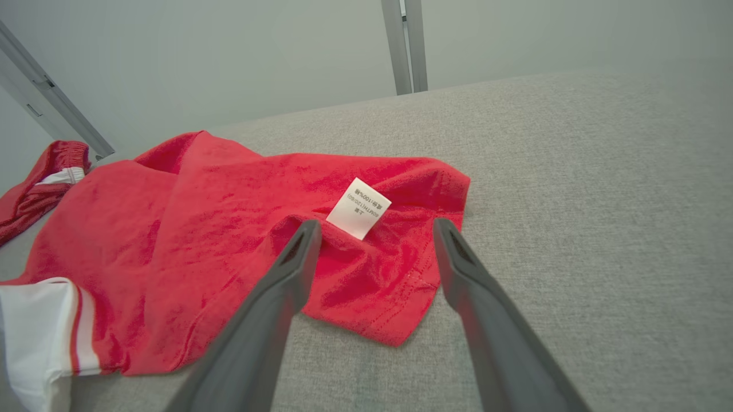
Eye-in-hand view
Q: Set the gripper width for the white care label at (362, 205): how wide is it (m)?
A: 0.025 m
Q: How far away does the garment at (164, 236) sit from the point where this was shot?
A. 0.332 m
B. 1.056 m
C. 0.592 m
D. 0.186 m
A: D
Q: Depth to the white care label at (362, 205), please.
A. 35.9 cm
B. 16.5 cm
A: B
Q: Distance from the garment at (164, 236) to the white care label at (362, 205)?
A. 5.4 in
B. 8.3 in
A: A
